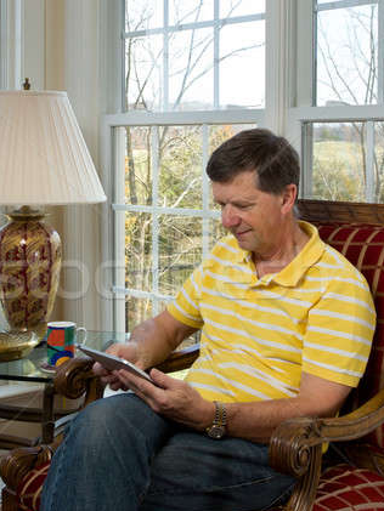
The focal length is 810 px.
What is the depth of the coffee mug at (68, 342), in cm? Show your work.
Endpoints: (55, 321), (55, 369)
Physical span ≈ 15.0 cm
Span in pixels = 369 - 321 = 48 px
Depth = focal length · physical span / span in pixels = 810 · 15.0 / 48 = 253.1 cm
